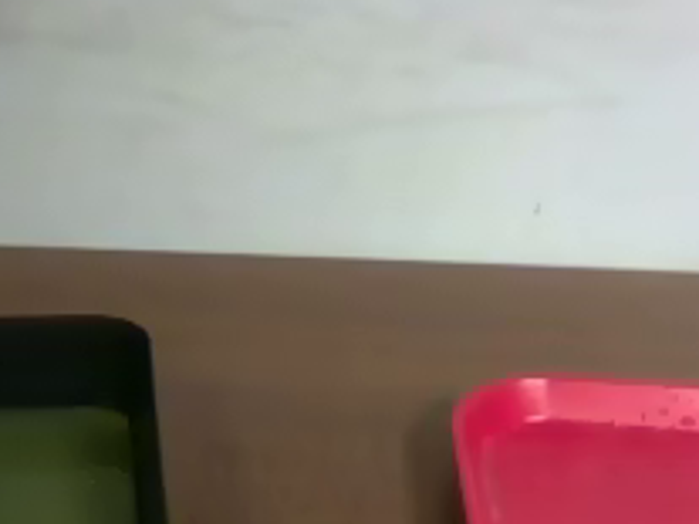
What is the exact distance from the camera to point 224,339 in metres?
0.529

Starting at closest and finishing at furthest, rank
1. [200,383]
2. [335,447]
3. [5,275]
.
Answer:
[335,447], [200,383], [5,275]

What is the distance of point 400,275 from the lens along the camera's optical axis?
2.008ft

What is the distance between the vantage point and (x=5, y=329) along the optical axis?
439 mm

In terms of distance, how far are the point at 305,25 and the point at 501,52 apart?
101 millimetres

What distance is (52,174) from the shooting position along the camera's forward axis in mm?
598

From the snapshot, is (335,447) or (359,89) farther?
(359,89)

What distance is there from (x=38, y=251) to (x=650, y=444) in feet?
1.108

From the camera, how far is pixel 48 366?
446 mm

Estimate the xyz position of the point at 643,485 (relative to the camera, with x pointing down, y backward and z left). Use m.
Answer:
(0.087, -0.438, -0.112)

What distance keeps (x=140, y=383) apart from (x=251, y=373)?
7.5 cm

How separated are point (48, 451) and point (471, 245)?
0.968ft

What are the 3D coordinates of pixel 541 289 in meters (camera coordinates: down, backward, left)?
(0.016, -0.611, -0.100)

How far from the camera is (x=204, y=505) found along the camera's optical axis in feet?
1.319

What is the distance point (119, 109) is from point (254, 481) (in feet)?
0.827

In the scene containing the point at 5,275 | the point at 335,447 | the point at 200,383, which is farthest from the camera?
the point at 5,275

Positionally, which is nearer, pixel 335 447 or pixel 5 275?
pixel 335 447

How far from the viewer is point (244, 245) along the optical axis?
0.624m

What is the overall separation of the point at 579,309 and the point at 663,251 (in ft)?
0.285

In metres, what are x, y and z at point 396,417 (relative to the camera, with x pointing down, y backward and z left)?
(0.067, -0.475, -0.019)

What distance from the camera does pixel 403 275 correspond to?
612 millimetres

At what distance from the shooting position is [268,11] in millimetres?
576
